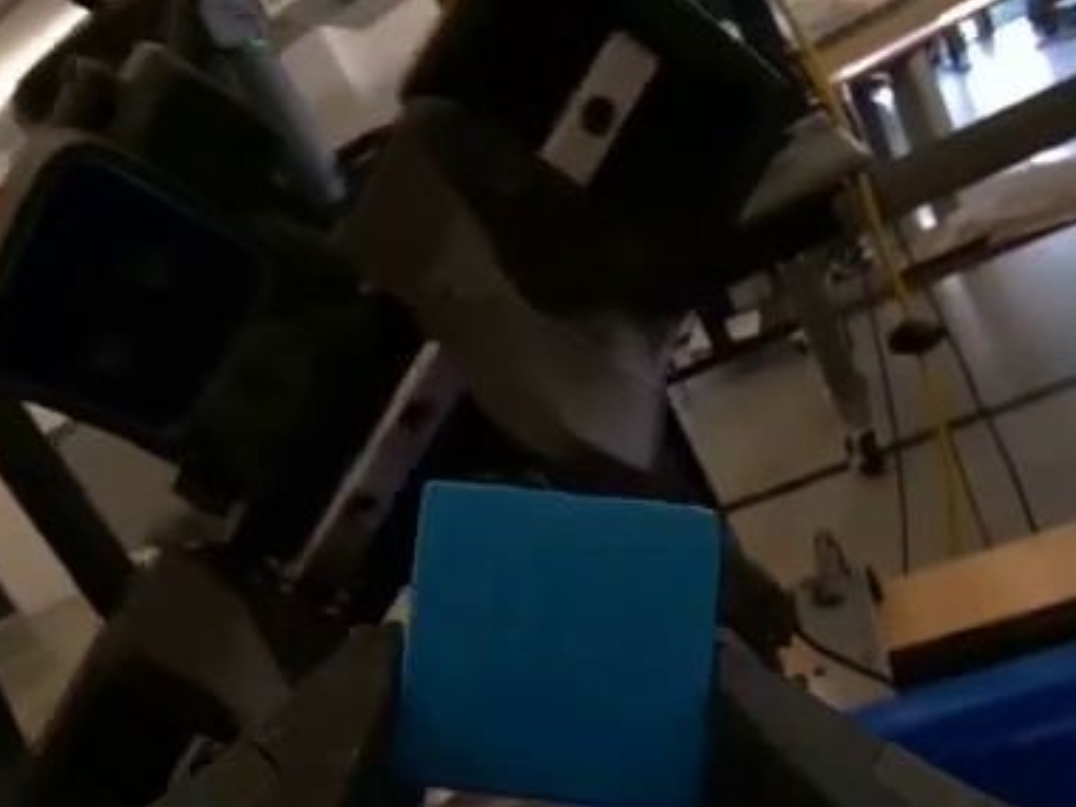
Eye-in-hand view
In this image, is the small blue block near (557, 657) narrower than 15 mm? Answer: no
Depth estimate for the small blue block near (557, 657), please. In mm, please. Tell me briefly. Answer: Close to 89 mm.
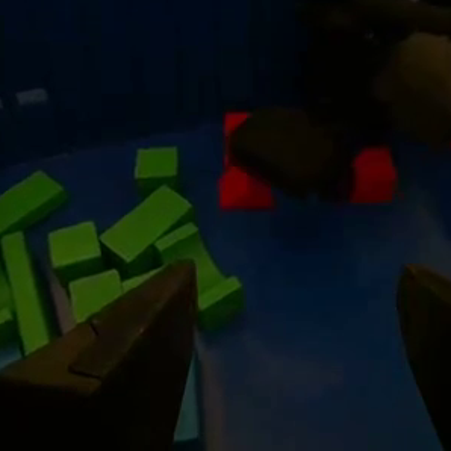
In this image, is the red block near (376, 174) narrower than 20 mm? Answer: no
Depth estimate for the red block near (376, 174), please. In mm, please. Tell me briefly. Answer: Close to 363 mm.
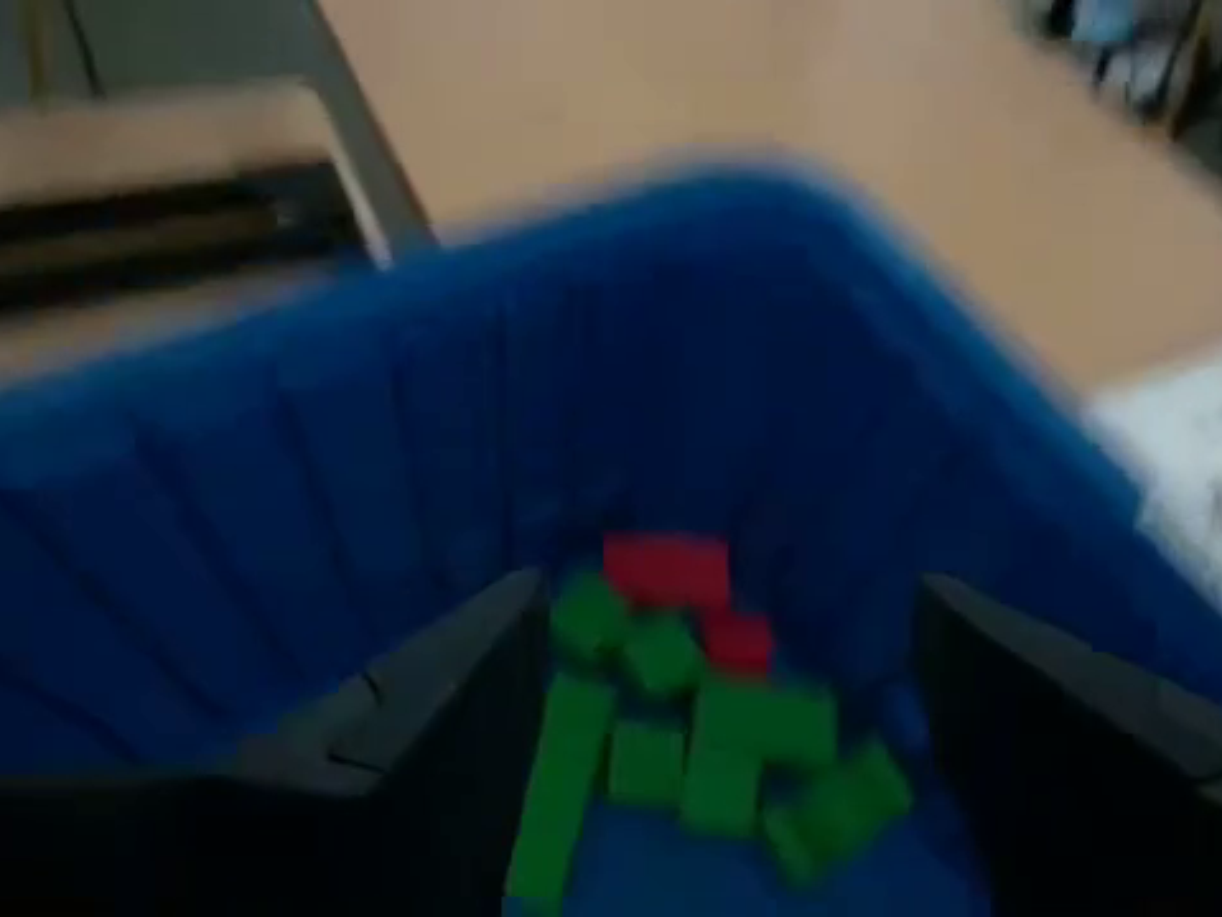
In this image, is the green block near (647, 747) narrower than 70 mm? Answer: yes
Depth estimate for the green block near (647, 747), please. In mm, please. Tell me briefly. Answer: Close to 336 mm.
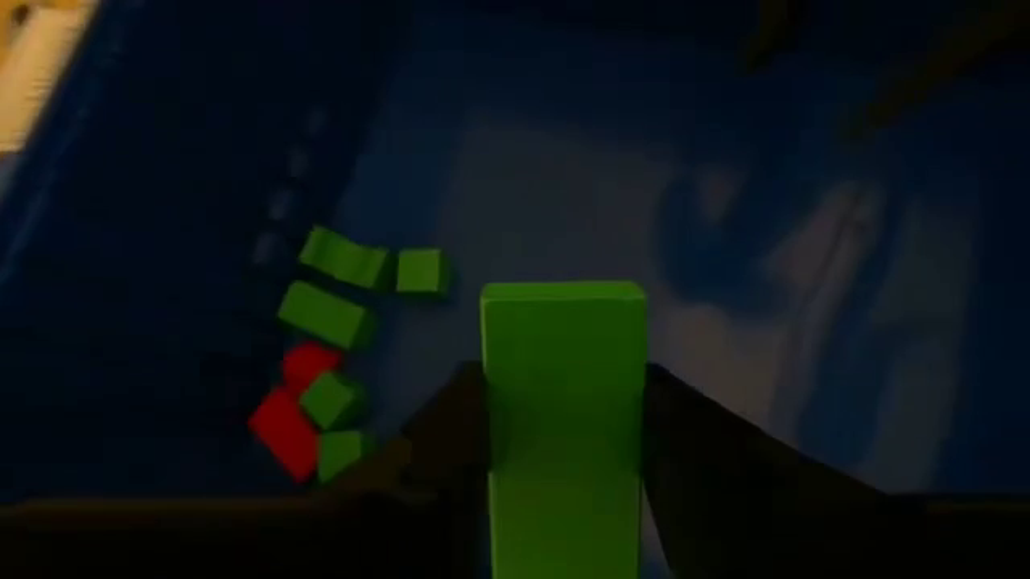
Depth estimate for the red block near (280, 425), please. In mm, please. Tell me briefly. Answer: Close to 348 mm.
